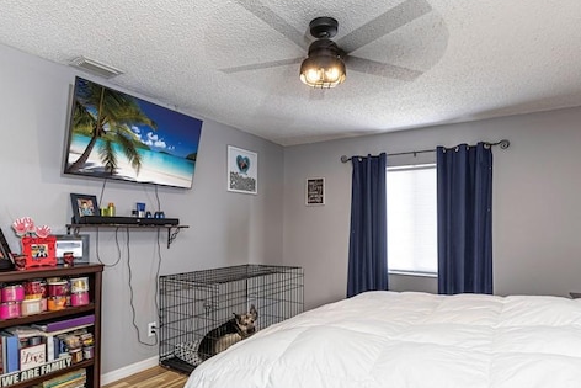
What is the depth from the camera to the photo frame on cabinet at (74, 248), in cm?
263.3
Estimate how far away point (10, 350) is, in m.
2.119
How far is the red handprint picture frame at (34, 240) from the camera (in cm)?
233.8
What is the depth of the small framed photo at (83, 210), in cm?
273.4
